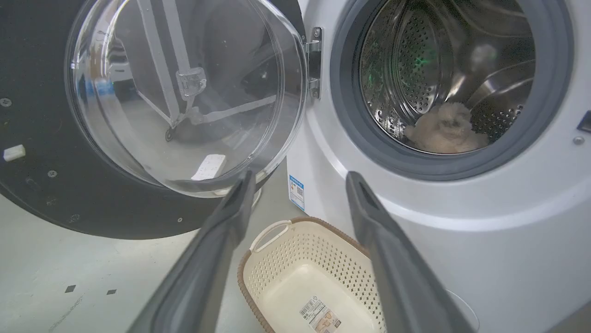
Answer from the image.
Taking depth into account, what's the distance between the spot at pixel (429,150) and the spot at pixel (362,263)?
29.1 cm
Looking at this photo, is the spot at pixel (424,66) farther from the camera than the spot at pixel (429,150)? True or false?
True
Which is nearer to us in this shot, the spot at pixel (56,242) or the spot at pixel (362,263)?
The spot at pixel (362,263)
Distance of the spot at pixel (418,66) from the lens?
66.4 cm
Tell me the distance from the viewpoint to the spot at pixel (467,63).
56.3 cm
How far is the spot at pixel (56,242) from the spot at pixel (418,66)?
125.9 cm
